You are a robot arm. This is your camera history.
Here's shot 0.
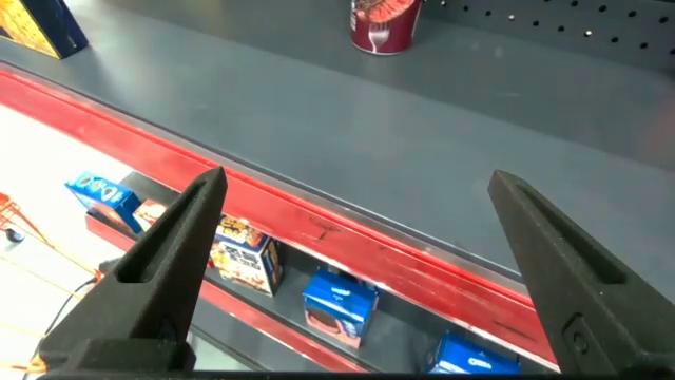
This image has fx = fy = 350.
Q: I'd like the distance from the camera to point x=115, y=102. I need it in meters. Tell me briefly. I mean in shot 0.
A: Depth: 0.310 m.
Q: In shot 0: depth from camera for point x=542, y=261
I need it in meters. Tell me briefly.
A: About 0.092 m from the camera.
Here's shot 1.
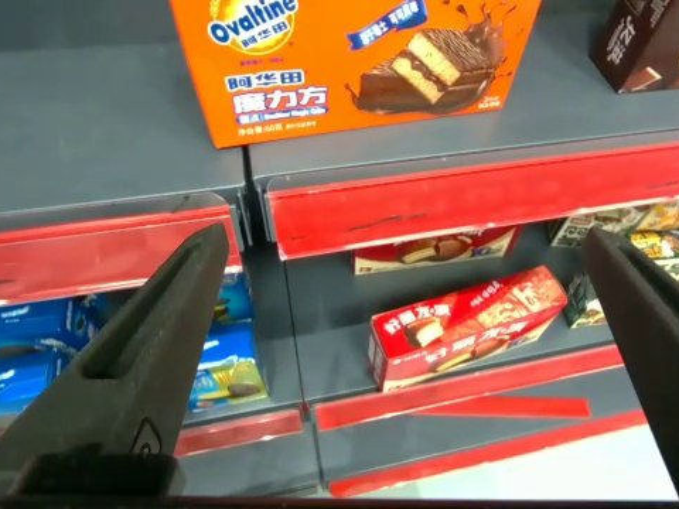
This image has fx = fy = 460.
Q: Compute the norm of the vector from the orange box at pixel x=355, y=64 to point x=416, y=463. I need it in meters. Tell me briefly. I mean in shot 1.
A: About 0.836 m apart.
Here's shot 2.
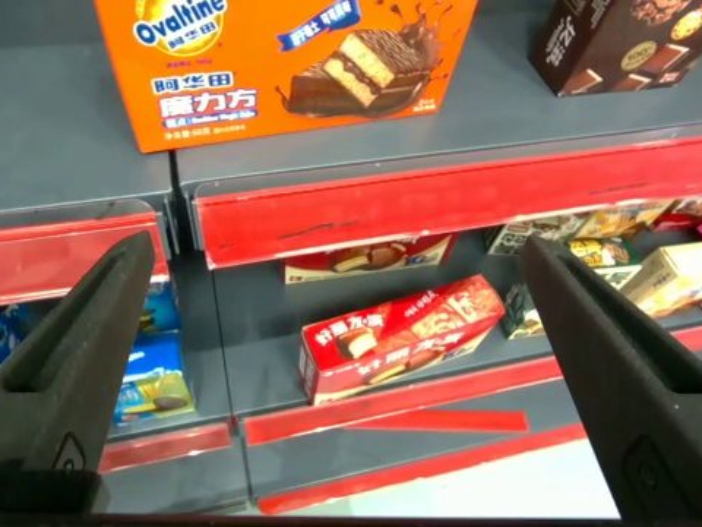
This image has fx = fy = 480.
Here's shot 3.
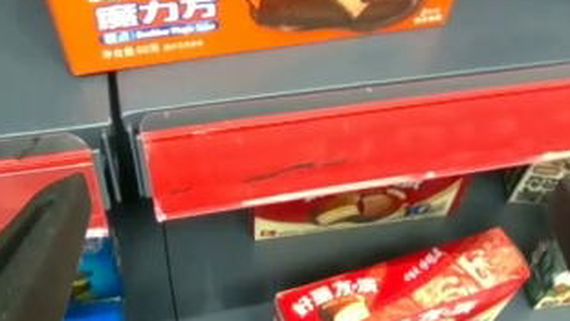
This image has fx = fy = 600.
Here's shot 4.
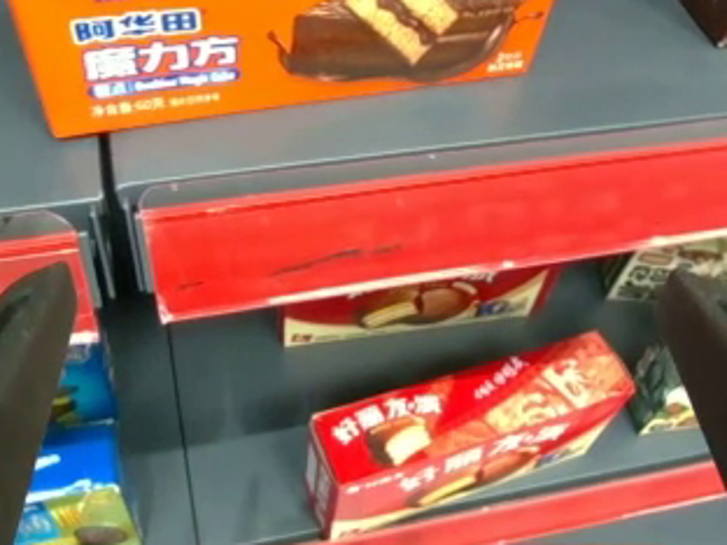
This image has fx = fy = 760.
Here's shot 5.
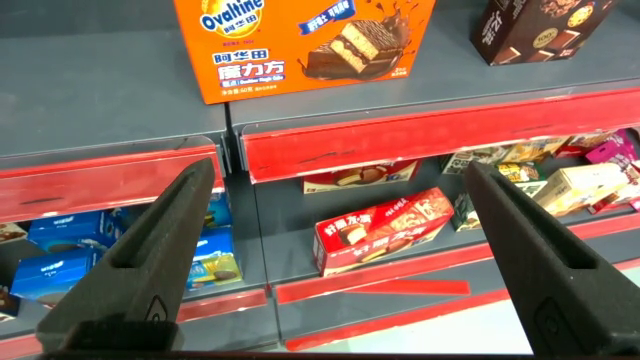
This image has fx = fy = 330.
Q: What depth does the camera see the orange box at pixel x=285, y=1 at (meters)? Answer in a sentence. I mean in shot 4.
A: The orange box at pixel x=285, y=1 sits about 0.238 m away.
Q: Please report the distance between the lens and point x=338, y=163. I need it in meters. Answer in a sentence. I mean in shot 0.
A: Point x=338, y=163 sits about 0.280 m away.
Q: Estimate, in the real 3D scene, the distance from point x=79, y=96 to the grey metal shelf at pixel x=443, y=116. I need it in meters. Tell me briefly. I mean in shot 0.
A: 0.337 m
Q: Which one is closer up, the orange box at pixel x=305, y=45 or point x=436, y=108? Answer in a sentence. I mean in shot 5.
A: Pretty sure it's the orange box at pixel x=305, y=45.
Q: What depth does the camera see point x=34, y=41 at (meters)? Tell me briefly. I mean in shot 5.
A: Roughly 0.296 m from the viewpoint.
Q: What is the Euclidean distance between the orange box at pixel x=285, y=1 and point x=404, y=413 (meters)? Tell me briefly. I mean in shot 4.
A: Roughly 0.356 m in a straight line.
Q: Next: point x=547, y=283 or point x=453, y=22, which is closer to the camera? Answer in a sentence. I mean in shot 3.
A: Point x=453, y=22 is in front.
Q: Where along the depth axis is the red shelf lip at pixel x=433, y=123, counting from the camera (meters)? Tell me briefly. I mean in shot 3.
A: Approximately 0.274 m.
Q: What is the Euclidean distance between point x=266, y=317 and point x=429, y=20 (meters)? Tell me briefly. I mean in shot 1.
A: Somewhere around 0.490 m.
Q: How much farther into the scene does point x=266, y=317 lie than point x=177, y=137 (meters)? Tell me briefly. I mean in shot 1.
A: Estimated 0.365 m.
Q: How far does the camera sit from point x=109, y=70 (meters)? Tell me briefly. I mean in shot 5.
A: 0.284 m from the camera.
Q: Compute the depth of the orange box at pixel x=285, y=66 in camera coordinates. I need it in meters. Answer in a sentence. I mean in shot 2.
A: I'd estimate 0.232 m.
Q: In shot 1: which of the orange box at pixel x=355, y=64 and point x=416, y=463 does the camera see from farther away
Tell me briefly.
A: Point x=416, y=463.
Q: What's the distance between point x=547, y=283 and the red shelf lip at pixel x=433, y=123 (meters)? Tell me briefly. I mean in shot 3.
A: 0.472 m
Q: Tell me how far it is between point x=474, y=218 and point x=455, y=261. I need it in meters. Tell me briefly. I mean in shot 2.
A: Roughly 0.445 m in a straight line.
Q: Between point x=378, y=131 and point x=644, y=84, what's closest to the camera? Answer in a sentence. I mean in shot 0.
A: That's point x=378, y=131.
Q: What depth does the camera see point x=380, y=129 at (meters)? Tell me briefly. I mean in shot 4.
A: About 0.271 m from the camera.
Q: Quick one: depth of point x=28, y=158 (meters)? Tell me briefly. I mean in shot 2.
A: Maybe 0.245 m.
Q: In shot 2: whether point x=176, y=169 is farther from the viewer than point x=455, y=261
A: No.
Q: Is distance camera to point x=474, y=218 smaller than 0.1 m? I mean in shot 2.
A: No.
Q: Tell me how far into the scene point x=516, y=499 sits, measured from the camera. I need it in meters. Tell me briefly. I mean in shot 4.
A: Depth: 0.637 m.
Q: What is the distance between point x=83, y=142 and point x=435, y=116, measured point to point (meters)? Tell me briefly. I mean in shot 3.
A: About 0.154 m.
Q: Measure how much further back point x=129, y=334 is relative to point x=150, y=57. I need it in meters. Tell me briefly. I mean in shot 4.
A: 0.421 m, approximately.
